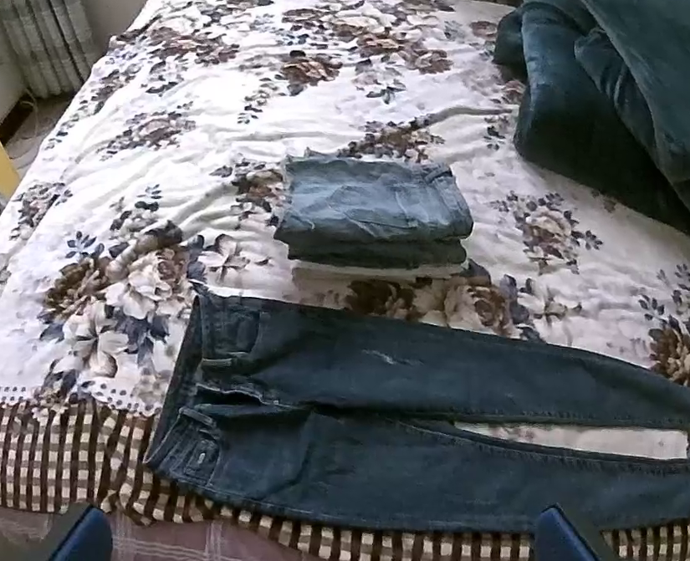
Prompt: How much is the distance from the point at (53, 92) to the bed at pixel (236, 122)?
Response: Roughly 1506 millimeters

Prompt: Estimate how far from the lens the point at (585, 227) is.
Response: Roughly 938 millimeters

Prompt: closer to camera: the dark green blanket at pixel (662, 114) or the bed at pixel (236, 122)?
Response: The dark green blanket

Prompt: The point at (579, 289) or the point at (53, 92), which one's closer?
Response: The point at (579, 289)

